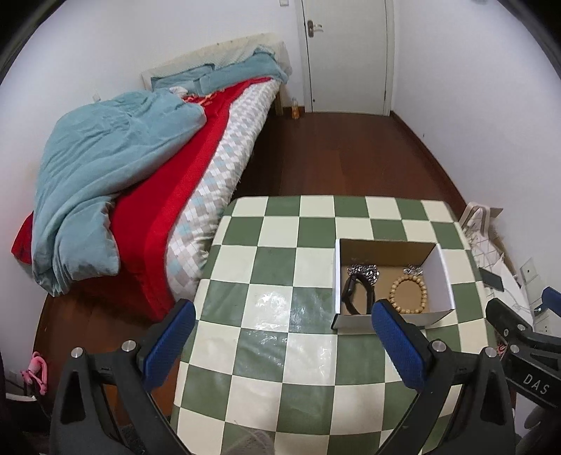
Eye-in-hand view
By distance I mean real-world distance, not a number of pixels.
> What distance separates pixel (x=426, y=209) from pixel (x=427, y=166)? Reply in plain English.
roughly 47.2 in
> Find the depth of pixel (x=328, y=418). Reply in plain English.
8.3 in.
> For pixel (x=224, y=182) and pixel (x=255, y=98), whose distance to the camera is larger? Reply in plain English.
I'd go with pixel (x=255, y=98).
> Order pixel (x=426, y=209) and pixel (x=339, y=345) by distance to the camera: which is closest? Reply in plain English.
Should be pixel (x=339, y=345).
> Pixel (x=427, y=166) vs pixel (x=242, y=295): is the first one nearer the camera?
no
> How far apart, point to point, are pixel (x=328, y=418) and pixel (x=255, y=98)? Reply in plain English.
Looks like 52.5 in.
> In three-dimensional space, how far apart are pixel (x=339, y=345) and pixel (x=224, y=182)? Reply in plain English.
About 19.4 in apart.
